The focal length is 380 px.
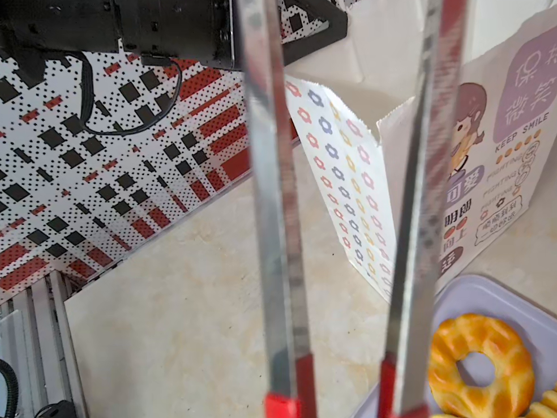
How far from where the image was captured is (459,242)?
37.8cm

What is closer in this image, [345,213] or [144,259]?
[345,213]

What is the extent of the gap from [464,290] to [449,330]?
6.6cm

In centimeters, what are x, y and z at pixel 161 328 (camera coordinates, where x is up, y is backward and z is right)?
(-15.0, -52.4, -15.0)

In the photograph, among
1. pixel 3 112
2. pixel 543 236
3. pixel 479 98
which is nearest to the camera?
pixel 479 98

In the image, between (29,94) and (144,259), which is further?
(144,259)

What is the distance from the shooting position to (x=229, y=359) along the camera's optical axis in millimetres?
464

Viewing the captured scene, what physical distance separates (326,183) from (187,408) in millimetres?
296

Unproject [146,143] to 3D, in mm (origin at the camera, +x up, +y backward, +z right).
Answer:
(87, -612, -187)

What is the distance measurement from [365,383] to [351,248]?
13.9 cm

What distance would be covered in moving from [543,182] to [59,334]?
27.08 inches

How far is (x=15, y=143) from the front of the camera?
0.538 m

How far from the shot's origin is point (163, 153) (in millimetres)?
630

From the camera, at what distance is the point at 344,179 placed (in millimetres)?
311

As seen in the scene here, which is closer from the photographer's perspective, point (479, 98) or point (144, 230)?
point (479, 98)

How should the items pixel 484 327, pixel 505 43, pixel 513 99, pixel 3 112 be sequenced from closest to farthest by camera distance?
pixel 505 43, pixel 513 99, pixel 484 327, pixel 3 112

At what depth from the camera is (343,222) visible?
1.262ft

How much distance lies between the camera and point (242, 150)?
0.693 metres

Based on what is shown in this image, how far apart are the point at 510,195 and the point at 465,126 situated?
172mm

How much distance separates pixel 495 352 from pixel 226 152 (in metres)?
0.504

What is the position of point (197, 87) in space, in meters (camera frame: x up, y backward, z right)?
(0.163, -0.598, -0.111)

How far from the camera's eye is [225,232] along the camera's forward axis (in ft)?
1.926

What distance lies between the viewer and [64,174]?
0.584 meters
